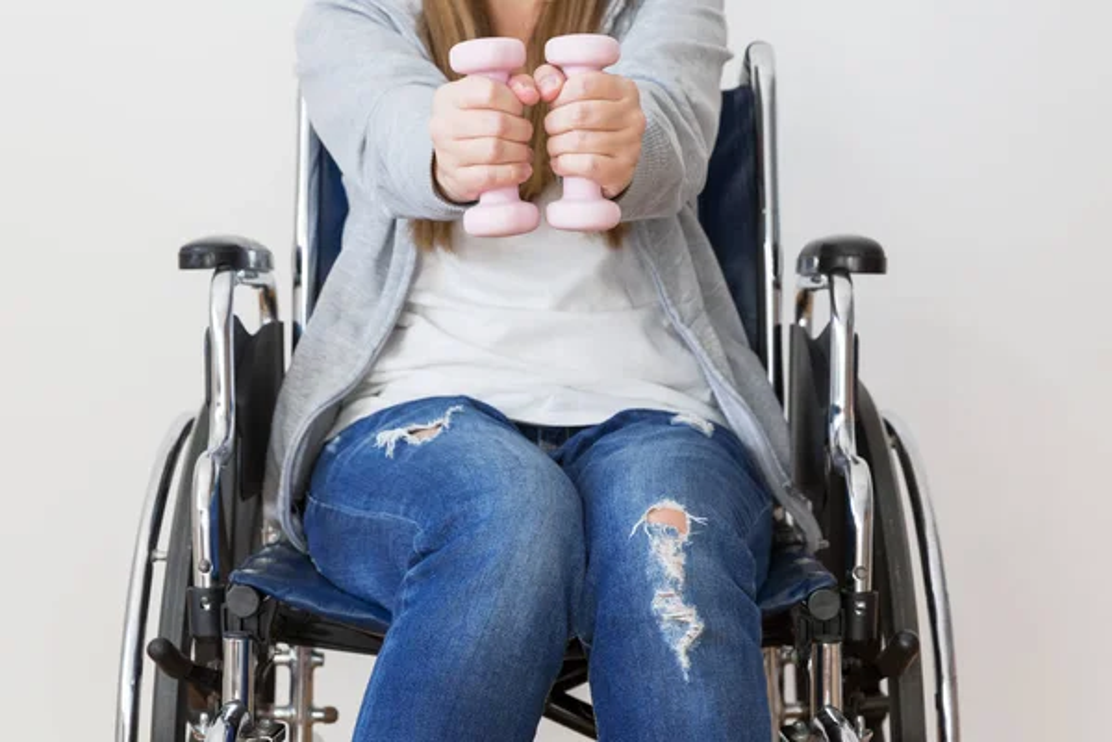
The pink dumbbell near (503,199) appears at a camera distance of 1.9 m.
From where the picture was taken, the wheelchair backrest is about 2.4 m away.
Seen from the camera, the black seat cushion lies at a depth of 2.0 m.
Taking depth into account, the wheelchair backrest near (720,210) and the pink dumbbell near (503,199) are 0.6 m apart.
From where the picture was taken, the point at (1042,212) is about 2.9 m away.
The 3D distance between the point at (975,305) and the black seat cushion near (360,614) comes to 1.1 m.
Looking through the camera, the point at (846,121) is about 2.8 m away.
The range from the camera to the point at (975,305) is 2.9 m.
